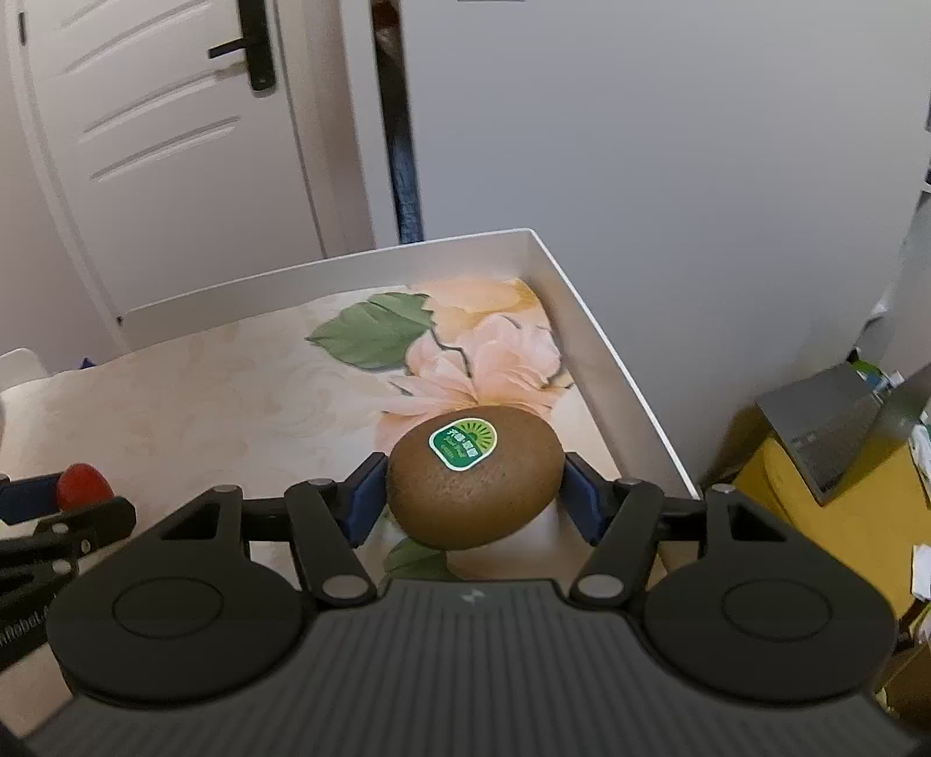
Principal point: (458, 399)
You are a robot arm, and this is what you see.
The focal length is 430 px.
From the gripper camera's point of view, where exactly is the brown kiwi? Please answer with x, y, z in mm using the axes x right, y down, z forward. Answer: (1, 32, 116)
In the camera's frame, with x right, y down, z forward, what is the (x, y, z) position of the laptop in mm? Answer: (595, 118, 503)
